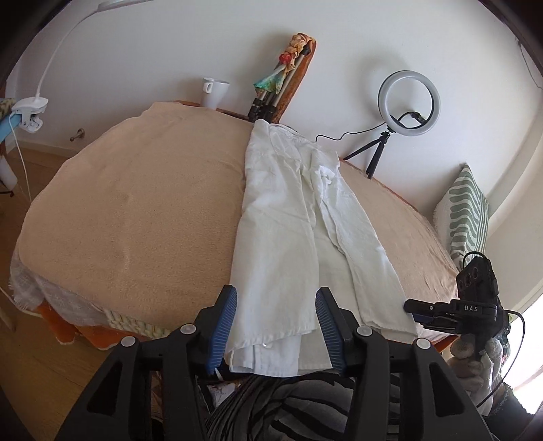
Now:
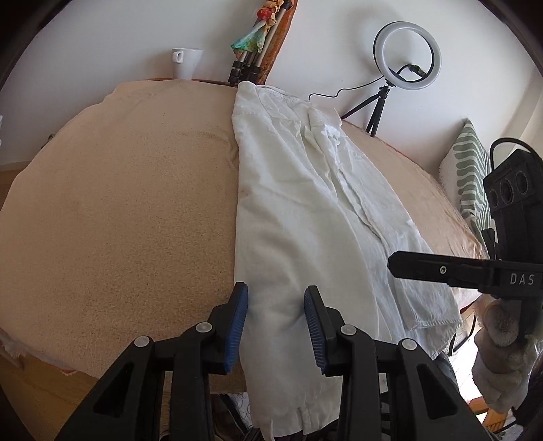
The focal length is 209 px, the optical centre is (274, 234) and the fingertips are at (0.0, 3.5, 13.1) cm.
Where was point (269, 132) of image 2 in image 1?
[273, 167]
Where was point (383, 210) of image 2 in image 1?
[355, 237]
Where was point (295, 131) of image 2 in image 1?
[296, 168]
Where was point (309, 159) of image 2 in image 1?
[303, 192]
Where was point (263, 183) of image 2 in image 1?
[261, 210]
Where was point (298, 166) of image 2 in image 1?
[289, 198]
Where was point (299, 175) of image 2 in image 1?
[288, 205]
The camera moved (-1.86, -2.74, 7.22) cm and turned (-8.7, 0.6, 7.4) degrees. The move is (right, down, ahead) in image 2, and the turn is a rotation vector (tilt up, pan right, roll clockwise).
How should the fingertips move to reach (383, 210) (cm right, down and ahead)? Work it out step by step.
In image 1: (355, 237)
Lens distortion: too large to triangulate
Depth ≈ 25.1 cm
Right of the camera ≈ 14.6 cm
Down from the camera ≈ -3.3 cm
From the fingertips = (right, down, depth) − fingertips = (14.6, -3.3, 25.1) − (0.0, 3.5, 13.1) = (14.6, -6.8, 12.0) cm
Between the fingers? no
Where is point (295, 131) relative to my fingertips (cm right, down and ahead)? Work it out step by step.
In image 1: (296, 168)
Lens distortion: too large to triangulate
Depth ≈ 27.6 cm
Right of the camera ≈ 3.1 cm
Down from the camera ≈ -15.1 cm
From the fingertips = (right, down, depth) − fingertips = (3.1, -15.1, 27.6) − (0.0, 3.5, 13.1) = (3.1, -18.6, 14.5) cm
Between the fingers? no
